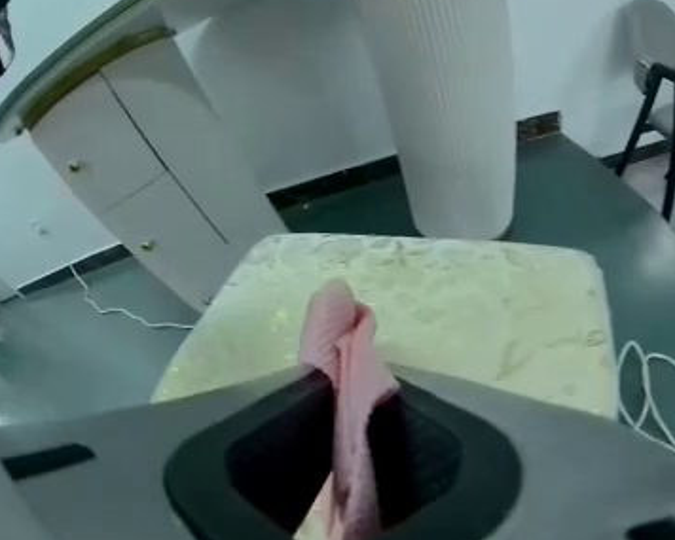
Query: Say whether the spot at pixel (440, 324) is located less than 3 in from the camera that shot this.
Result: No.
Query: Which object, the spot at pixel (258, 133) or the spot at pixel (224, 224), has more distance to the camera?
Result: spot at pixel (258, 133)
Query: What depth does the camera see the spot at pixel (533, 323) at? Use inches. Leave out the unit.
Result: 6.3
Query: Let me know the depth of the spot at pixel (480, 148). Use inches. Leave out the unit.
Result: 19.7
Query: Is the spot at pixel (232, 199) more in the foreground than the spot at pixel (186, 82)?
Result: No.
Query: Quick check: how far is the spot at pixel (480, 148) from the spot at pixel (533, 323)? Use inches. Leave out the unit.
Result: 18.4
